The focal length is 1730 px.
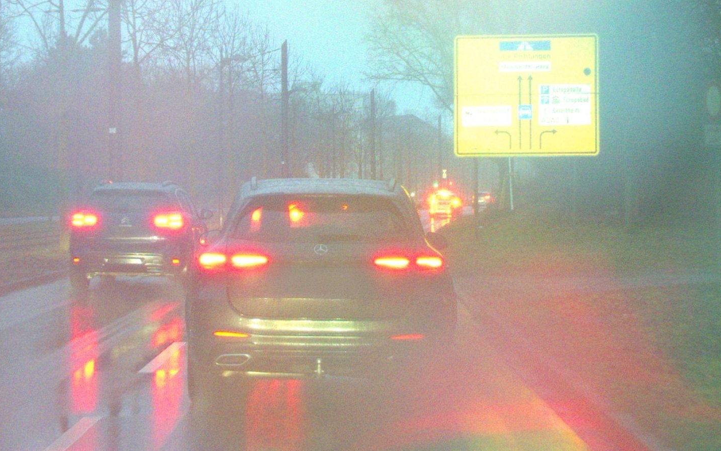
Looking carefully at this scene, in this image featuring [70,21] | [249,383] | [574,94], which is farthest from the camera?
[574,94]

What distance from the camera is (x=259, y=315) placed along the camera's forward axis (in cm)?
1103

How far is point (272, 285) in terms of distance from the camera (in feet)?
36.1

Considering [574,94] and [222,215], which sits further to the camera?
[574,94]

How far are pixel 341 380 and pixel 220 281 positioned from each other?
0.99 metres

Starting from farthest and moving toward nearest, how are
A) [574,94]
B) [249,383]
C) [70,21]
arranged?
[574,94]
[70,21]
[249,383]

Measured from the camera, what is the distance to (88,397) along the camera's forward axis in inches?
425

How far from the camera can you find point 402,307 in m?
11.1

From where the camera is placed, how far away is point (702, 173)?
41654 mm

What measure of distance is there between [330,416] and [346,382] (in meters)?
0.24

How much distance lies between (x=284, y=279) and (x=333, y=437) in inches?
40.9

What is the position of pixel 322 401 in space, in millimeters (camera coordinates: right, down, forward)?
(-242, 1104, 10940)

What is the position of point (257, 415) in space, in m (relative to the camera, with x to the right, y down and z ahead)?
(-0.65, 1.20, 10.97)

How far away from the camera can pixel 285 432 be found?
10.9 meters

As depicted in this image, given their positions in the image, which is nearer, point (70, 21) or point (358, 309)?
point (358, 309)

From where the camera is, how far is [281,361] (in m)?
11.0

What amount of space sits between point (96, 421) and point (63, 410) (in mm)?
250

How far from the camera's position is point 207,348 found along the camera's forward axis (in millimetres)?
11039

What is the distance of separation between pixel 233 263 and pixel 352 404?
117 centimetres

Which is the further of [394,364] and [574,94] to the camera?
[574,94]

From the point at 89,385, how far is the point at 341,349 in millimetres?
1601

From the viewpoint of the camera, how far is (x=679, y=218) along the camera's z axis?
41.8 m

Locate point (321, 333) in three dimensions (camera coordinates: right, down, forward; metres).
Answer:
(-0.25, 0.68, 11.01)
